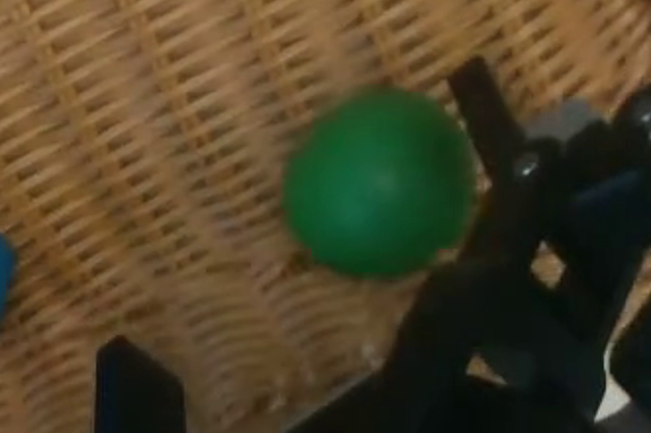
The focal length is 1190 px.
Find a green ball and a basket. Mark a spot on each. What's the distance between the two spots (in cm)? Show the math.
Green ball: pixel (379, 192), depth ≈ 26.8 cm
Basket: pixel (104, 71), depth ≈ 29.0 cm
Gap in the image plane ≈ 7.1 cm
Depth gap = 29.0 - 26.8 = 2.2 cm
Straight-line distance = √(gap in the image plane² + depth gap²) = √(7.1² + 2.2²) = 7.4 cm
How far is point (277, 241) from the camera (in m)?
0.311
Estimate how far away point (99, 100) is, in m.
0.294
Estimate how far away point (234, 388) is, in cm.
30.8
